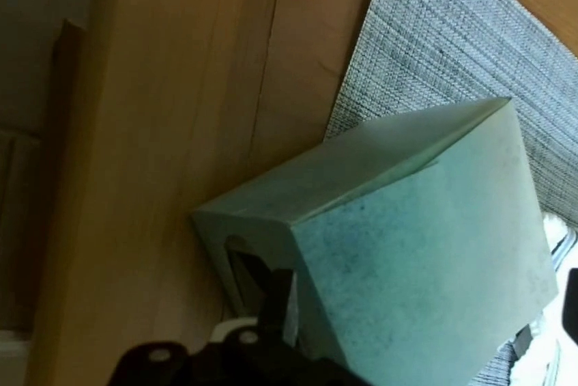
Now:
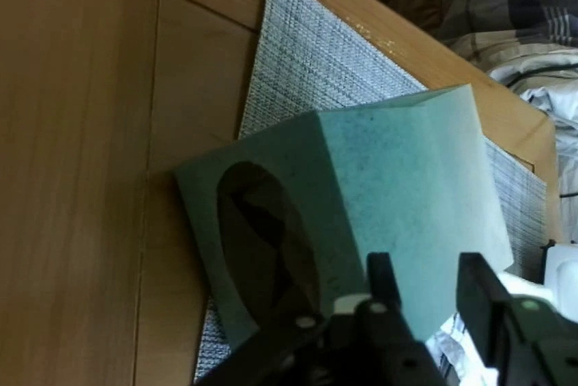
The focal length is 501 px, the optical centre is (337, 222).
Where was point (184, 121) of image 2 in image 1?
[298, 50]
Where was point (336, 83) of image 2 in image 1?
[453, 23]
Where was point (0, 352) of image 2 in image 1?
[128, 232]
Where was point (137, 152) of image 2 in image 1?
[253, 75]
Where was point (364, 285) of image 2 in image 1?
moved
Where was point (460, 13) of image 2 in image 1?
out of view
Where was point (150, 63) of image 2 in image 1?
out of view
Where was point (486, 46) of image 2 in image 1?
out of view
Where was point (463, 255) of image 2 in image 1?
moved
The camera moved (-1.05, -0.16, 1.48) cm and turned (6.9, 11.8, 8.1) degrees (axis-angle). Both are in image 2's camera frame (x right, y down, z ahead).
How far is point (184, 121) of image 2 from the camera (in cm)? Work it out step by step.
Match in image 1: (298, 50)
Lens distortion: small
Without the rotation = (298, 50) rotated by (-6.9, -11.8, -8.1) degrees = (174, 124)
Parallax in x = 174 - 184 = -10 px
Pixels from centre = 174 - 337 = -163 px
Depth = (focal length * move right - pixels from centre * move ahead) / parallax = (501 * (-1.05) - (-163) * 1.48) / (-10) = (-526.05 - (-241.24)) / (-10) = -284.81 / (-10) = 28.5 cm
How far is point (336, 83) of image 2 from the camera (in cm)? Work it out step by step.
Match in image 1: (453, 23)
Lens distortion: small
Without the rotation = (453, 23) rotated by (-6.9, -11.8, -8.1) degrees = (322, 87)
Parallax in x = 322 - 336 = -14 px
Pixels from centre = 322 - 337 = -15 px
Depth = (focal length * move right - pixels from centre * move ahead) / parallax = (501 * (-1.05) - (-15) * 1.48) / (-14) = (-526.05 - (-22.2)) / (-14) = -503.85 / (-14) = 36.0 cm
